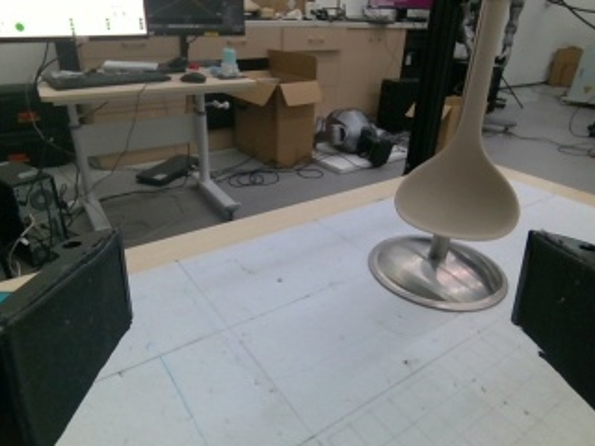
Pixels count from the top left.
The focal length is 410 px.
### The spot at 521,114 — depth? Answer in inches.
Approximately 164.8in.

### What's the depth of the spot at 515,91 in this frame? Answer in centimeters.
Approximately 477.4cm.

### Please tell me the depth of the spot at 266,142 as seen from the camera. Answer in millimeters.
Approximately 2606mm.

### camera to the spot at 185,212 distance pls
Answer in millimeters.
Approximately 1993mm.

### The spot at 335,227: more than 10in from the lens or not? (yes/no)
Yes.

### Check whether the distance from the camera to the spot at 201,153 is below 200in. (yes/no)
Yes.

